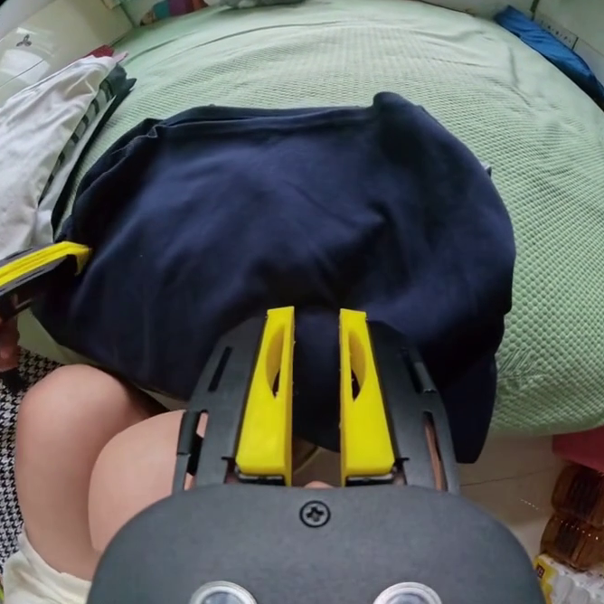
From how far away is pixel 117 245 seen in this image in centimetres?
20.5

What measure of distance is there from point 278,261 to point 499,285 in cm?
13.6

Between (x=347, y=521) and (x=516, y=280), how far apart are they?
21.2 cm

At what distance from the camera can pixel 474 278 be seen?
0.116 metres

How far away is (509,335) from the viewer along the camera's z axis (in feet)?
0.496

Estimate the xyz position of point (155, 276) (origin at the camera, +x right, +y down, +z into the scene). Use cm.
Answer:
(-12.3, -2.3, 19.3)

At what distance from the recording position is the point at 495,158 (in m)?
0.194

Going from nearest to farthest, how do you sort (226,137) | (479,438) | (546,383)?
(479,438)
(546,383)
(226,137)

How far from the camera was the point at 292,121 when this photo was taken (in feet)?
0.690

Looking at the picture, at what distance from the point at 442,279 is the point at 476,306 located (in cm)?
2.5

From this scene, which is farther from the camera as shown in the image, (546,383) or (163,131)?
(163,131)

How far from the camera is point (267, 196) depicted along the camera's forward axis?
0.191 metres

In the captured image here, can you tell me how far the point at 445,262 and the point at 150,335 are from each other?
22.8 centimetres

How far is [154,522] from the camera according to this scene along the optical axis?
0.038 m

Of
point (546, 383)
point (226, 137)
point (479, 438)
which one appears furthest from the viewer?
point (226, 137)

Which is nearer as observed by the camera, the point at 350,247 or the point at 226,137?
the point at 350,247

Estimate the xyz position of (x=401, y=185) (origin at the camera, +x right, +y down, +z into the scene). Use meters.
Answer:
(0.069, -0.084, 0.161)

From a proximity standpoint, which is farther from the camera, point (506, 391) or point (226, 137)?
point (226, 137)

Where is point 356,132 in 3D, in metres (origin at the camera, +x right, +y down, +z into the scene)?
(0.044, -0.148, 0.189)

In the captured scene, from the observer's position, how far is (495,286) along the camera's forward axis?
0.109 meters

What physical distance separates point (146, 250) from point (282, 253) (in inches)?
5.03

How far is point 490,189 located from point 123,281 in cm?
29.4

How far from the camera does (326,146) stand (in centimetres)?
19.8
